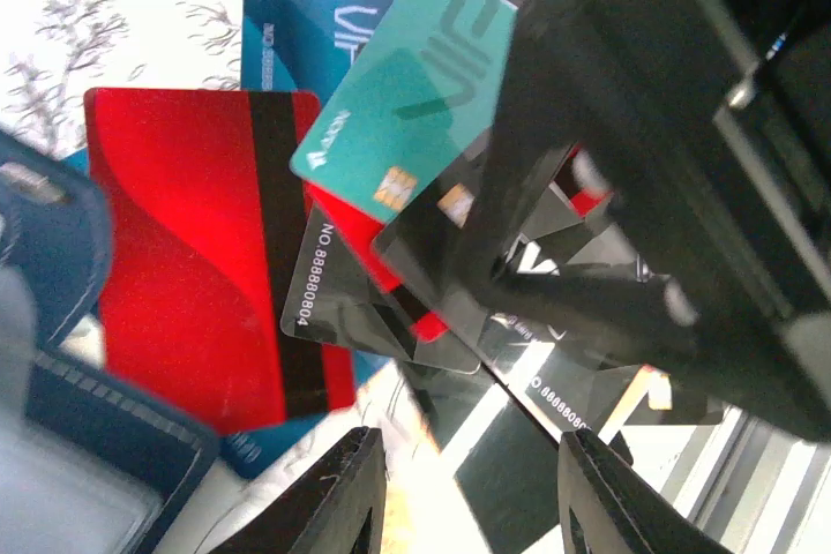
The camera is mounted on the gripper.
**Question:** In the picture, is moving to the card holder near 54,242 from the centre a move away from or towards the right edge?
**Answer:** Away from

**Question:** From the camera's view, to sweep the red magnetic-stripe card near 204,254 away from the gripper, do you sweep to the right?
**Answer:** No

